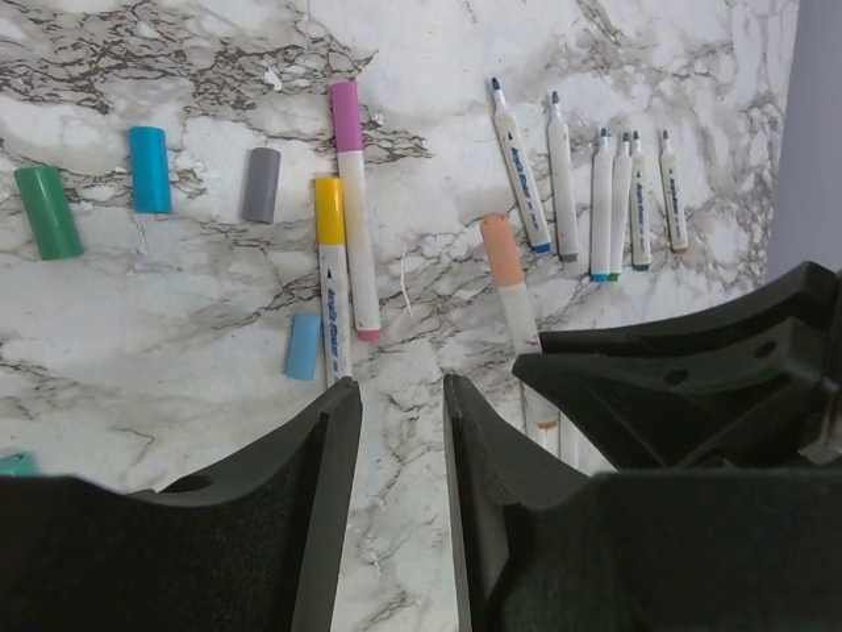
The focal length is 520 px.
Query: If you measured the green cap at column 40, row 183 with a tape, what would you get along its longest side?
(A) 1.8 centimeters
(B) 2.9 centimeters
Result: B
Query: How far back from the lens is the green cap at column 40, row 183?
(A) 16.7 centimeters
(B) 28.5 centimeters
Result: A
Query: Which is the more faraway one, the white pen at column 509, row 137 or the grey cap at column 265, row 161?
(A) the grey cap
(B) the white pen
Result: B
